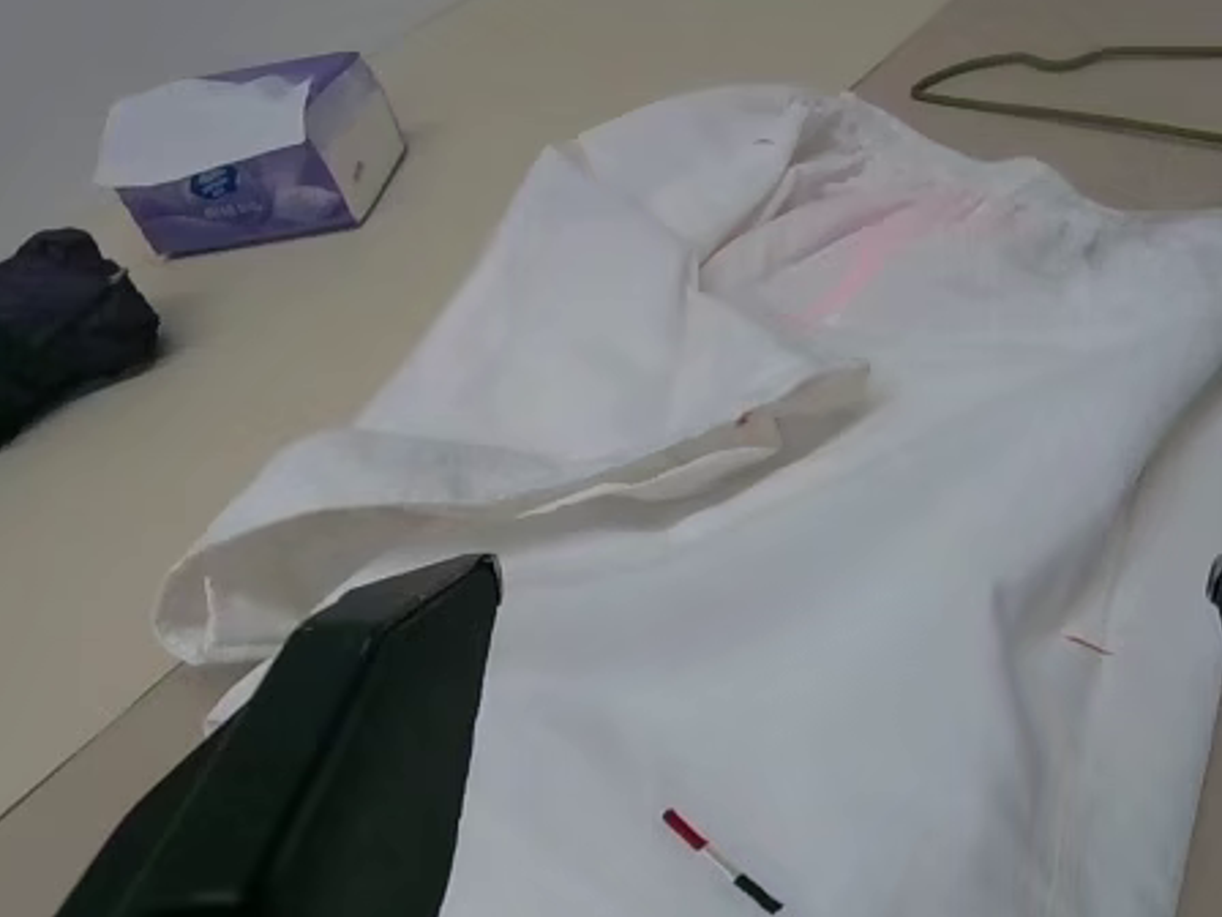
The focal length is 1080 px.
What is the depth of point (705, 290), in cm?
38.4
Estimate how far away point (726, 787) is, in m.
0.24
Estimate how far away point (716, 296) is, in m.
0.38
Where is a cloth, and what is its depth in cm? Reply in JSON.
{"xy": [846, 438], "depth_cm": 32.1}
